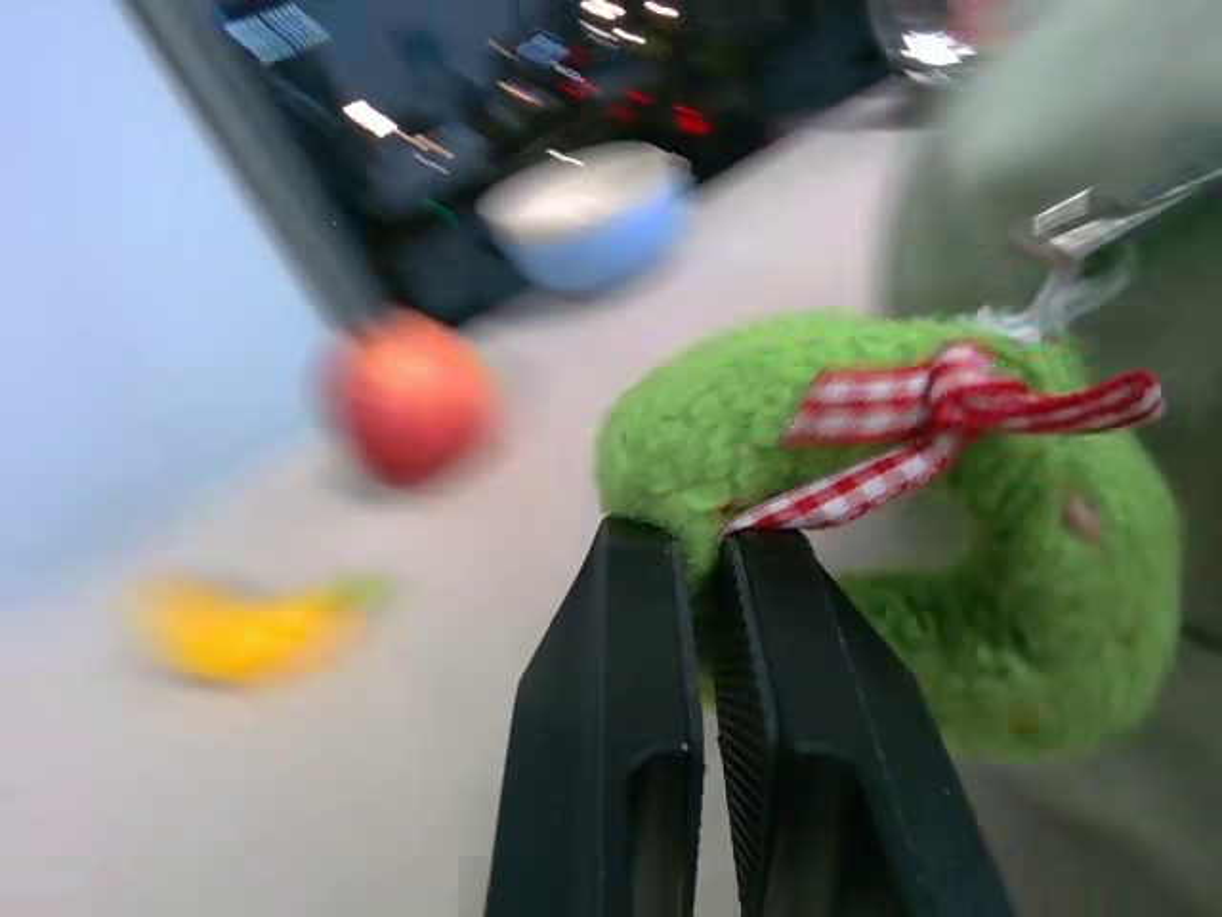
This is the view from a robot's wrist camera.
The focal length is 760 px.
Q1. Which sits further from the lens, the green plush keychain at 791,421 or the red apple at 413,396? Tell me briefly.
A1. The farther one is the red apple.

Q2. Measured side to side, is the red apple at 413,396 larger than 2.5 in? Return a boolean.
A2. True

